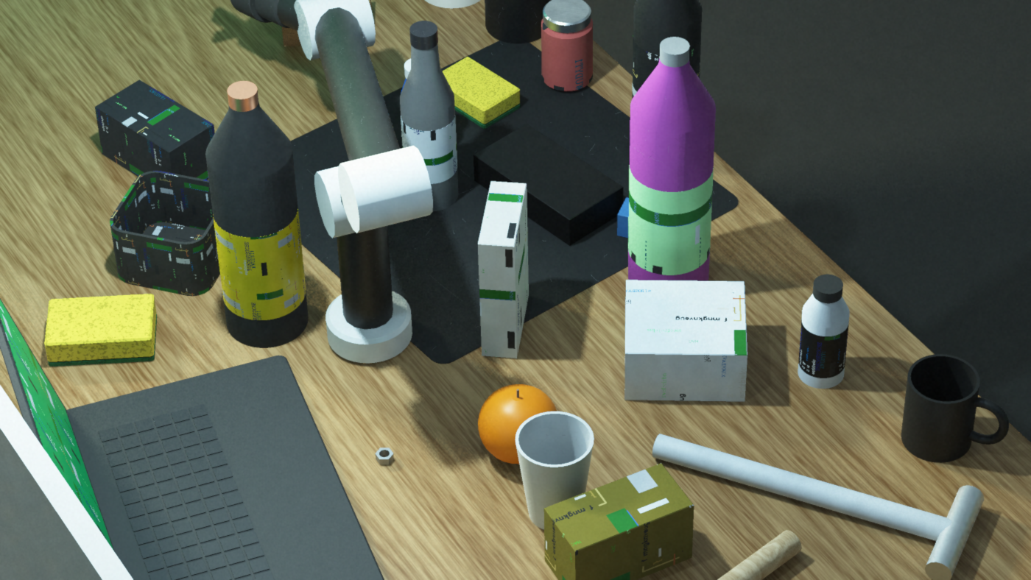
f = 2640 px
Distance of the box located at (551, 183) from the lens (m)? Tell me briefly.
The depth is 2.94 m.
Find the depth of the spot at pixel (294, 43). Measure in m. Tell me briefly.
That's 3.20 m.
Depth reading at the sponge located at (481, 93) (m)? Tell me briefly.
Estimated at 3.08 m.
